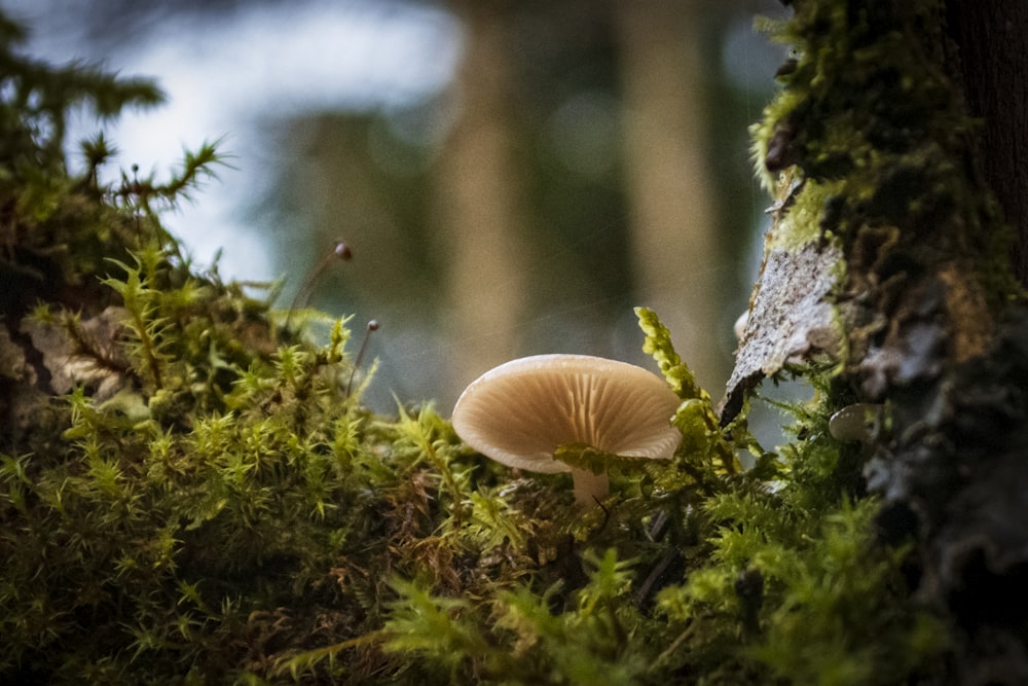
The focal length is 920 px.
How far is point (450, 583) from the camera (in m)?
0.115
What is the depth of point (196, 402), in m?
0.132
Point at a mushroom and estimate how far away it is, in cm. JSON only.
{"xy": [567, 414], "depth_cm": 12.8}
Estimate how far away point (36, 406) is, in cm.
12.7
